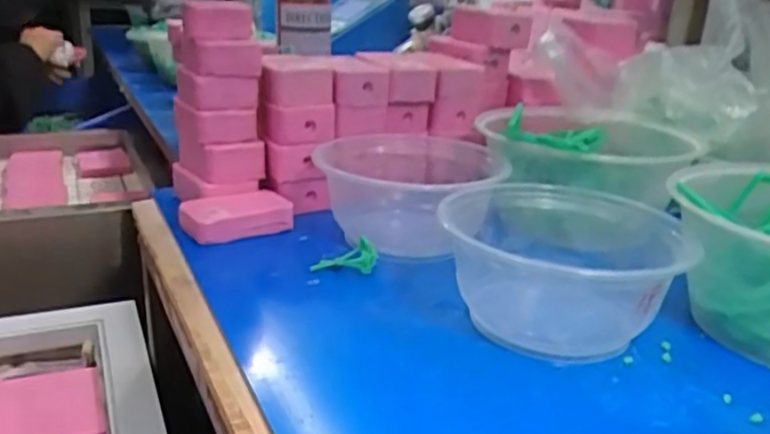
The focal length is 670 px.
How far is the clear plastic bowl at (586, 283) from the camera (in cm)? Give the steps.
Endpoints: (441, 226), (703, 252)
True size: about 14.9 cm
Size in pixels = sqrt((703 - 441)^2 + (252 - 226)^2) = 263 px
Distance = focal length * true size / size in pixels = 670 * 14.9 / 263 = 38.0 cm
